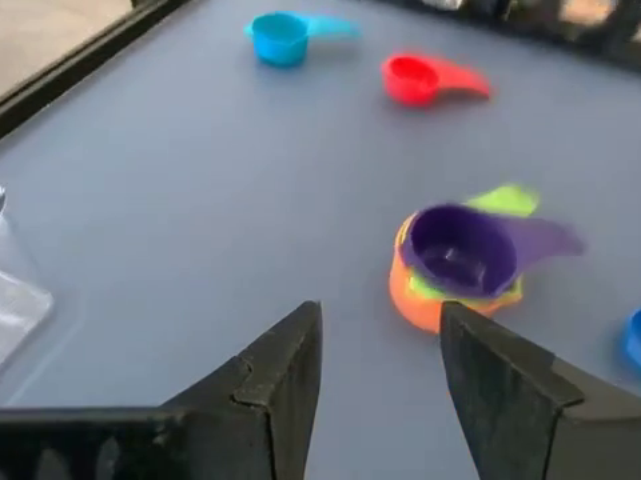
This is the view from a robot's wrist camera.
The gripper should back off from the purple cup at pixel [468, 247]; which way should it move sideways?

left

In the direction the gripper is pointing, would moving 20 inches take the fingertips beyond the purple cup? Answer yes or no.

yes

